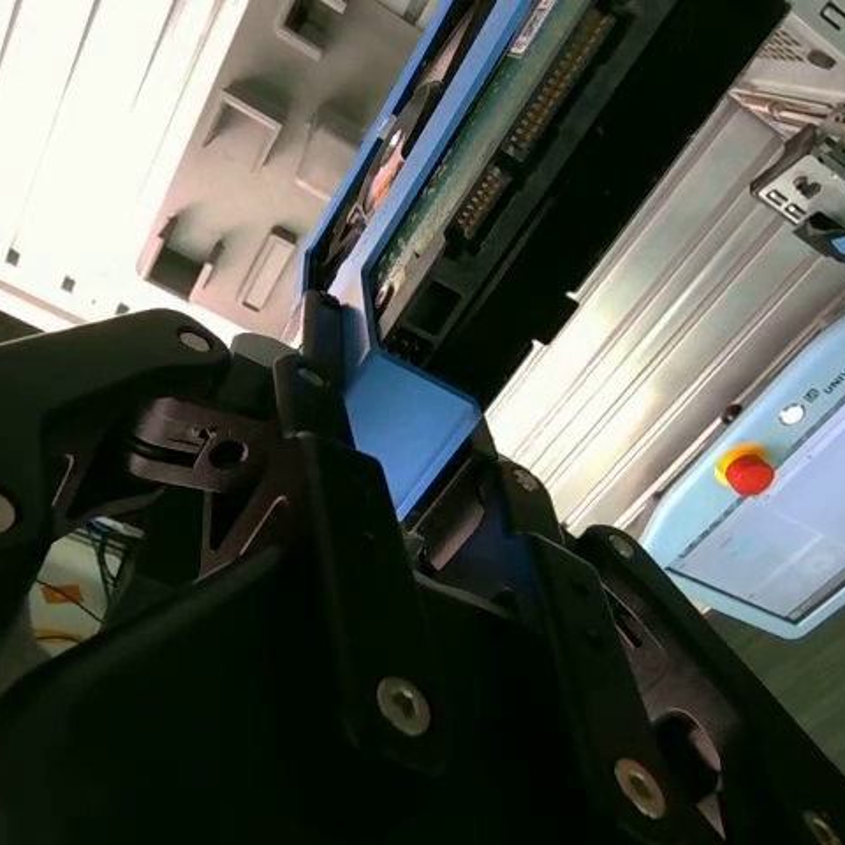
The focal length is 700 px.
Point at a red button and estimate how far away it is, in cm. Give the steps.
Location: (747, 472)
Edge pixels: (731, 447), (757, 495)
Size in pixels = √((757 - 731)² + (495 - 447)²) = 55 px
Actual size ≈ 3.8 cm
Depth = focal length · actual size / size in pixels = 700 · 3.8 / 55 = 48.4 cm
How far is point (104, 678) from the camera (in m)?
0.06
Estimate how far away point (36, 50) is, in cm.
41.0
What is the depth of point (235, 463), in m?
0.11
